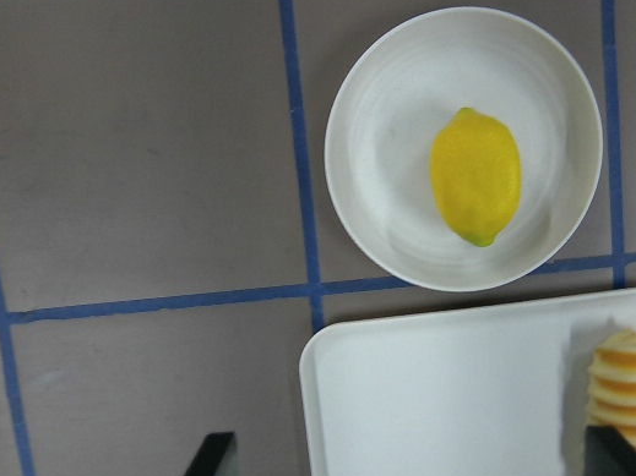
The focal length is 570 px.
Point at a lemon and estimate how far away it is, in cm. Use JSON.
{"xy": [476, 160], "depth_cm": 37.1}
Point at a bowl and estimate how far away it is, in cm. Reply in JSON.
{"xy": [483, 59], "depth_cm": 41.5}
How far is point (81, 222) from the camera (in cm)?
42.4
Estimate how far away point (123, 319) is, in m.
0.436
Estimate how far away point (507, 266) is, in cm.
43.0
